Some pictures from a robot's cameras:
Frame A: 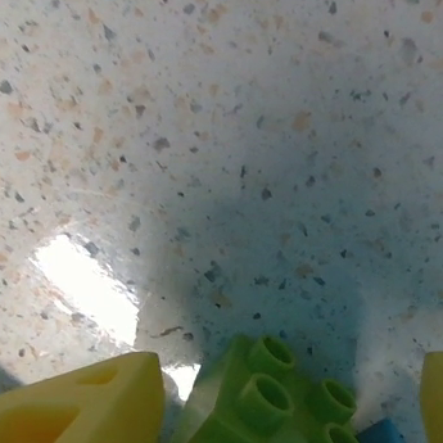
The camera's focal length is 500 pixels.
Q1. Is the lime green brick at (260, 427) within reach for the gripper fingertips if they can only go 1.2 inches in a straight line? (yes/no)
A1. Yes

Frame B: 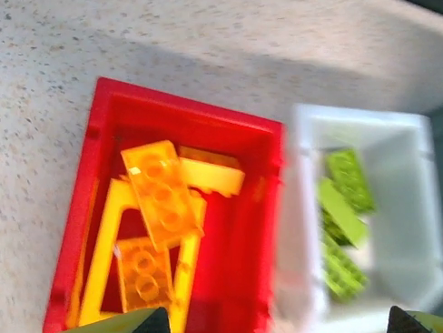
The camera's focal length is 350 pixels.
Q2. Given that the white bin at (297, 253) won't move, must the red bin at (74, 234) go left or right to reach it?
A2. Right

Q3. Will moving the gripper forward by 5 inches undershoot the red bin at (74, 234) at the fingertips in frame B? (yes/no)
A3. No

